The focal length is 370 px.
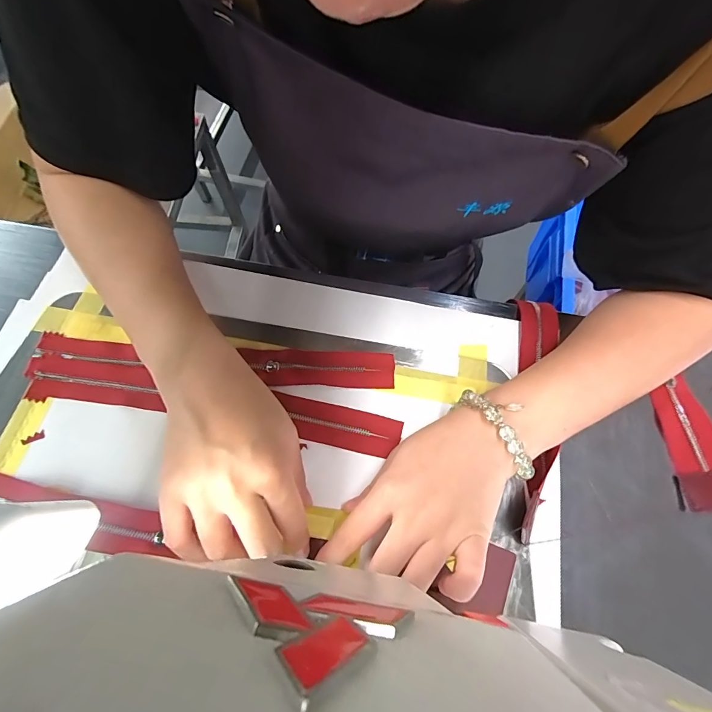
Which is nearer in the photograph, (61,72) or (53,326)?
(61,72)

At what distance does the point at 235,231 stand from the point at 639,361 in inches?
43.09

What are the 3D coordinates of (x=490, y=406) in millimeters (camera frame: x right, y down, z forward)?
(86, 32, 230)

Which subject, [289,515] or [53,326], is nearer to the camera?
[289,515]

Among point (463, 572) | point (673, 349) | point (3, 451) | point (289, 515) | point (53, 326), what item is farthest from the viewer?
point (53, 326)

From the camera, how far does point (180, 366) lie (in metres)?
0.223

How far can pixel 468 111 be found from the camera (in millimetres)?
202

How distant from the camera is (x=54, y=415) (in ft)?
0.944

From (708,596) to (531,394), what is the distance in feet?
0.619

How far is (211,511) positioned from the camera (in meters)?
0.204

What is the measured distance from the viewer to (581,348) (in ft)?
0.830

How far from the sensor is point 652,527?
0.851 feet

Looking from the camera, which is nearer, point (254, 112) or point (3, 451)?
point (254, 112)

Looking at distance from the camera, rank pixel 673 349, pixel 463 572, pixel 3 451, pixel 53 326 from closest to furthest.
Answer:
pixel 463 572, pixel 673 349, pixel 3 451, pixel 53 326

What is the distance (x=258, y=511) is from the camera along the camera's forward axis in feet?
0.667

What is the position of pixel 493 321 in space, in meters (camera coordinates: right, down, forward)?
(0.120, -0.030, 0.315)

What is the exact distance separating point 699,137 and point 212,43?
0.866ft

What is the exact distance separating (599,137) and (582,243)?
12.3cm

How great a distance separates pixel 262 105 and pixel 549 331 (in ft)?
0.898

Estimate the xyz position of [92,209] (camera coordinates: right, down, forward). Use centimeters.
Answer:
(-18.4, -10.2, 26.1)

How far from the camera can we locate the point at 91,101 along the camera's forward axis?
225mm

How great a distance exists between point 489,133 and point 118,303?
0.836 feet

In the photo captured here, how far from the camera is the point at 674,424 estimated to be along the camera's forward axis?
27.9 cm
